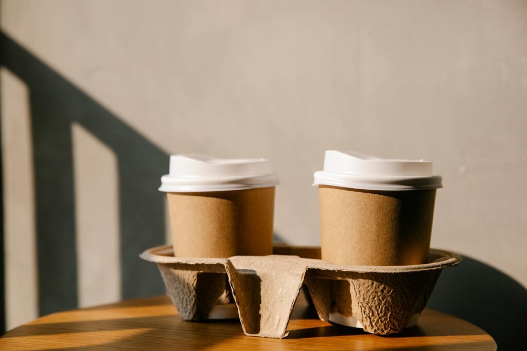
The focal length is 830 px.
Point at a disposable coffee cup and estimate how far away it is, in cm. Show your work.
Position in the image: (219, 216)
Endpoints: (217, 159), (222, 317)
Size in pixels = √((222 - 217)² + (317 - 159)²) = 158 px
Real size ≈ 11.8 cm
Distance = focal length · real size / size in pixels = 830 · 11.8 / 158 = 62.0 cm
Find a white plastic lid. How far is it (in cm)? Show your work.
Position in the image: (375, 172)
Endpoints: (315, 172), (440, 177)
Size in pixels = √((440 - 315)² + (177 - 172)²) = 125 px
Real size ≈ 8.5 cm
Distance = focal length · real size / size in pixels = 830 · 8.5 / 125 = 56.4 cm
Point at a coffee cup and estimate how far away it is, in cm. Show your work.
Position in the image: (375, 209)
Endpoints: (313, 184), (431, 227)
Size in pixels = √((431 - 313)² + (227 - 184)²) = 126 px
Real size ≈ 8.5 cm
Distance = focal length · real size / size in pixels = 830 · 8.5 / 126 = 56.0 cm
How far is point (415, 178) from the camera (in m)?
0.556
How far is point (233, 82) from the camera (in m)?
0.767
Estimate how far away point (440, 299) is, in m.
0.699
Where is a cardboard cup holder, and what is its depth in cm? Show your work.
Position in the image: (285, 282)
Endpoints: (167, 284), (430, 292)
Size in pixels = √((430 - 167)² + (292 - 284)²) = 263 px
Real size ≈ 18.6 cm
Distance = focal length · real size / size in pixels = 830 · 18.6 / 263 = 58.7 cm
